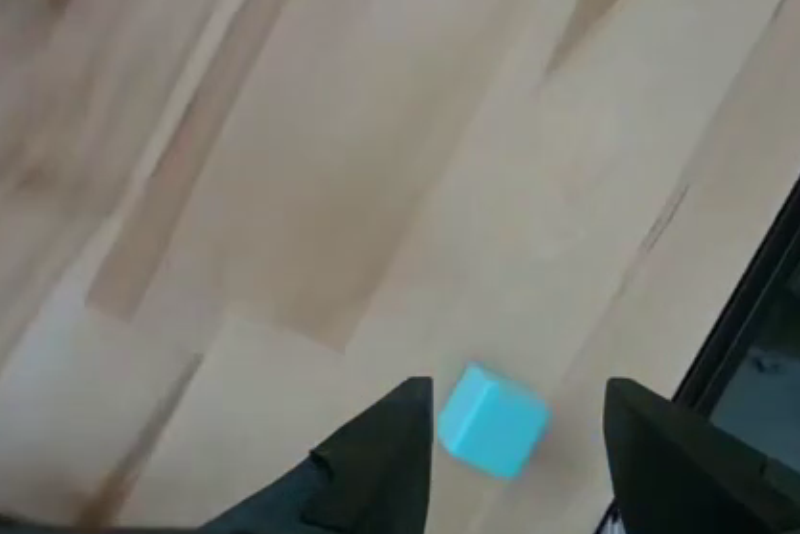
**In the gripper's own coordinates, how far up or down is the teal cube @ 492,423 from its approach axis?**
7.6cm down

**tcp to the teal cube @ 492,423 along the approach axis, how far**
roughly 12.2cm

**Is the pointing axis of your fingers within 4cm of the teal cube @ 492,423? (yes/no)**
no

